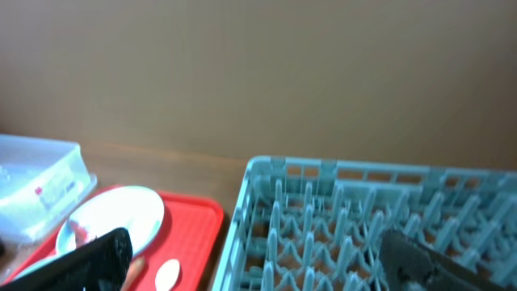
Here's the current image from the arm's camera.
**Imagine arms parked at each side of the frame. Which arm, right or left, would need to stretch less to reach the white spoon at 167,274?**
left

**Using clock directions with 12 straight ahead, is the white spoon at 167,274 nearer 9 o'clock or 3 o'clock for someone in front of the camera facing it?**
3 o'clock

